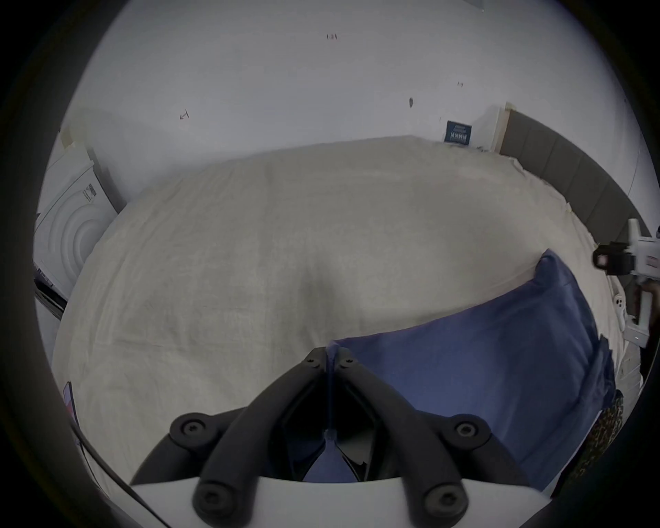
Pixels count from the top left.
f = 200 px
How far does the surface at (237, 126) lie from the point of view of this shot? Roughly is fine.
611 millimeters
How far does the surface at (177, 300) lie from the point of view of this shot? Roughly is fine.
240 millimeters
How far does the surface at (349, 208) lie from the point of view of this shot? Roughly is fine.
354 millimeters
